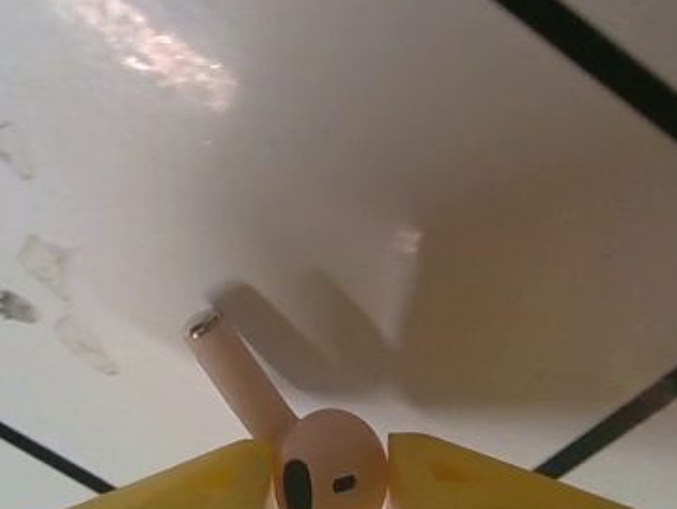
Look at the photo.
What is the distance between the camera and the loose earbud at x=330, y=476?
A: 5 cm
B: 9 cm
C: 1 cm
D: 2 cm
B
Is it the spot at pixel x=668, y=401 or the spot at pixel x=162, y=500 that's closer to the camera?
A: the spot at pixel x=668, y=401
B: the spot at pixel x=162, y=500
B
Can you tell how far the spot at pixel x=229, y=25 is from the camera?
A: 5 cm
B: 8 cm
B
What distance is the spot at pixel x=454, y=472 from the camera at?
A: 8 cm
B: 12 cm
A
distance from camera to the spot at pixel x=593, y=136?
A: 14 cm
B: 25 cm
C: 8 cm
C
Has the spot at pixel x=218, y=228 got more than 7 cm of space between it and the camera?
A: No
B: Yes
B
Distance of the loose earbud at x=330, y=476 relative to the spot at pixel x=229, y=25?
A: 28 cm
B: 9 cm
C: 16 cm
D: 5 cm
D
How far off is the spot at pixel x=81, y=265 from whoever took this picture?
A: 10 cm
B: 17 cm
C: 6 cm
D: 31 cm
A
